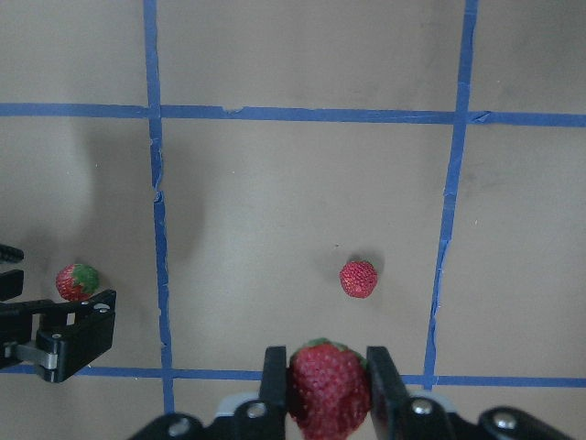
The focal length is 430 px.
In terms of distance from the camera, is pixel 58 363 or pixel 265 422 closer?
pixel 265 422

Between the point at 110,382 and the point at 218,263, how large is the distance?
16.0 centimetres

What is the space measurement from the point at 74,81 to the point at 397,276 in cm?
30.9

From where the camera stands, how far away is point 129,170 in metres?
0.35

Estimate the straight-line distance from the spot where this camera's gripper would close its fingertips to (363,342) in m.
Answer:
0.24

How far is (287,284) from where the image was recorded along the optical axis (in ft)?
1.23

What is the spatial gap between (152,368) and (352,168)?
25.8cm

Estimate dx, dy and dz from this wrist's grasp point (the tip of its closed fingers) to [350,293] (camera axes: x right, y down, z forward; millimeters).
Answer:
(33, 1, 186)

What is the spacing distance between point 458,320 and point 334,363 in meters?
0.28

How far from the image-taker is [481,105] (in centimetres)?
33.5

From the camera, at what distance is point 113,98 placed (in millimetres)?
336

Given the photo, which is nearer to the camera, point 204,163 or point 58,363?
point 58,363

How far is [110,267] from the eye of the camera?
37.0 centimetres

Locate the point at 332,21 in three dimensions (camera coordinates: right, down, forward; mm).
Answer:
(29, -151, 321)

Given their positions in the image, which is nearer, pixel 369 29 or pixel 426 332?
pixel 369 29

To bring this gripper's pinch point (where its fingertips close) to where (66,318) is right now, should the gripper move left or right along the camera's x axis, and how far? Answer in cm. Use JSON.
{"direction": "left", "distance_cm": 16.5}

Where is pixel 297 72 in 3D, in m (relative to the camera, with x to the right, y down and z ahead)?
(0.002, -0.115, 0.330)

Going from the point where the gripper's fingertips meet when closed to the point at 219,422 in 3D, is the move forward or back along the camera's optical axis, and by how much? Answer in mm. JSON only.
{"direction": "back", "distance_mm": 44}

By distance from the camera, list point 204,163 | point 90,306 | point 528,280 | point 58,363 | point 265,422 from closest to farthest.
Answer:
point 265,422
point 58,363
point 90,306
point 204,163
point 528,280

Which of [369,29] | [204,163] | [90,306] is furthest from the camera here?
[204,163]

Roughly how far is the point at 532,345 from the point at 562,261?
0.08 metres

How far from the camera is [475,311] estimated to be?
37.8 centimetres

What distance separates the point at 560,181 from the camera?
349mm

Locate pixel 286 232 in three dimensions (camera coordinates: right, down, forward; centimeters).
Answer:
(-0.7, 0.9, 36.2)

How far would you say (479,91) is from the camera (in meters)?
0.33

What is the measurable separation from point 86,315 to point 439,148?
0.29 m

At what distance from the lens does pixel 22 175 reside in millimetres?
351
